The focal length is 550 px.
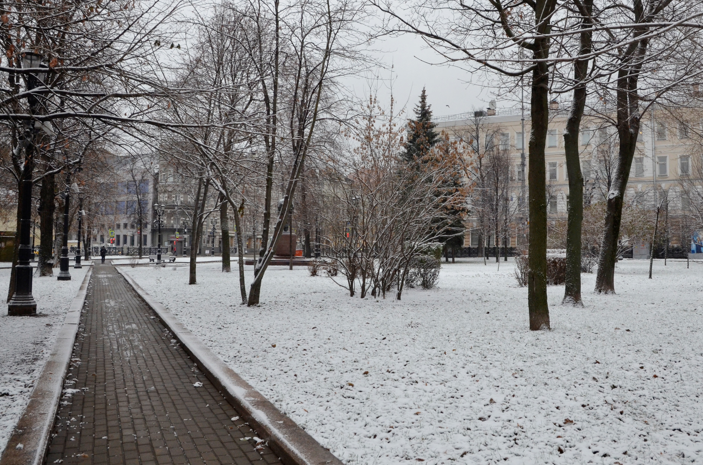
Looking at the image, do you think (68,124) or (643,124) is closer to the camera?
(68,124)

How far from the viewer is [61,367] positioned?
707 centimetres

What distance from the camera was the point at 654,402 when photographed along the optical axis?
5.06 meters

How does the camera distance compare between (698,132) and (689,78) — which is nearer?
(689,78)

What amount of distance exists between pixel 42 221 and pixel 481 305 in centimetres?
1933

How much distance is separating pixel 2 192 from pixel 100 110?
1415 inches

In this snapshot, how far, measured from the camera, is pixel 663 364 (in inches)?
251

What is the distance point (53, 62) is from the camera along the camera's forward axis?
6.20 meters

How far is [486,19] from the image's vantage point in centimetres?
947

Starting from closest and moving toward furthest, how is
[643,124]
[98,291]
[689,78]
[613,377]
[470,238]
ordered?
[689,78]
[613,377]
[98,291]
[643,124]
[470,238]

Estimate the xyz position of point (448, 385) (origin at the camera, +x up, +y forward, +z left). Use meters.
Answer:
(-1.59, 5.79, -1.02)

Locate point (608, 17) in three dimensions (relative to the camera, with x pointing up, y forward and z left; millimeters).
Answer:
(4242, 10376, -5053)

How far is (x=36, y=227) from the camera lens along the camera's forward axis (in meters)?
49.9

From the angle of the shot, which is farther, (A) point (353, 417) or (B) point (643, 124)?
(B) point (643, 124)

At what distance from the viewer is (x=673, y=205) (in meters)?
45.6

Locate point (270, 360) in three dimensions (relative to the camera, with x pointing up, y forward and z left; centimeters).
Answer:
(-166, 738, 105)

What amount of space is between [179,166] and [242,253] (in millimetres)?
2654

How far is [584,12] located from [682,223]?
126 ft

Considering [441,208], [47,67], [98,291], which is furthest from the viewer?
[98,291]

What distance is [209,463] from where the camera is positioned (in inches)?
175

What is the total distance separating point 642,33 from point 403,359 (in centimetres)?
456

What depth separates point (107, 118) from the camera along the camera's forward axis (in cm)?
679

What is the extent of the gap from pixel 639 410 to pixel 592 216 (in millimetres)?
25123
